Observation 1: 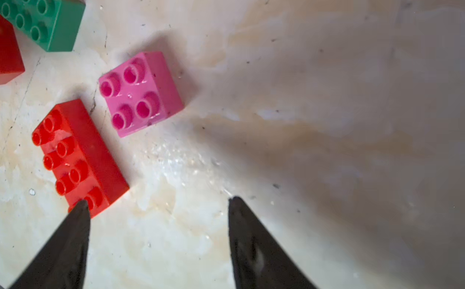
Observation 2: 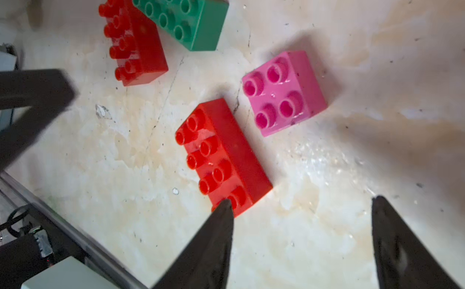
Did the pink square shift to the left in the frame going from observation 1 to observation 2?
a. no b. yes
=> a. no
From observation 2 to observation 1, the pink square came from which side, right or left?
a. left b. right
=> b. right
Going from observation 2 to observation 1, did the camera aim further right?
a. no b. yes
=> b. yes
